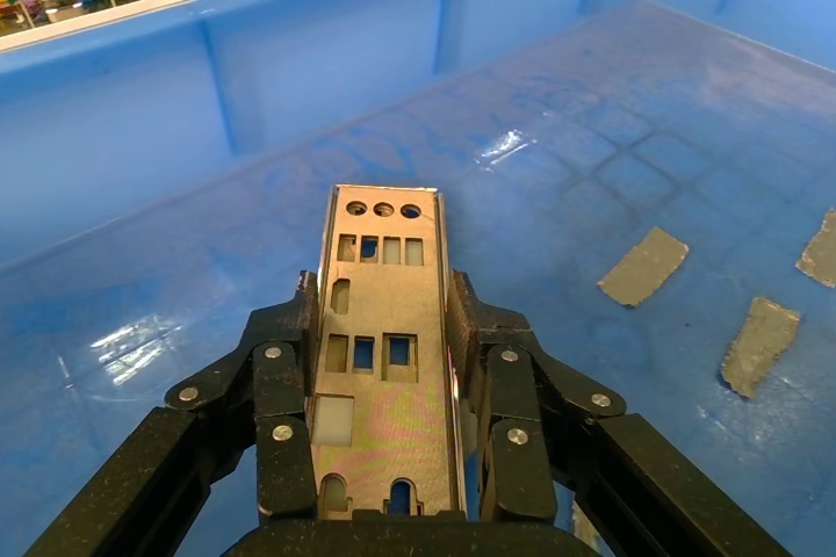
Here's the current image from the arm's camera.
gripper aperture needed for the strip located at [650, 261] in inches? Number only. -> 0.7
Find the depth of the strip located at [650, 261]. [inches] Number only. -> 8.6
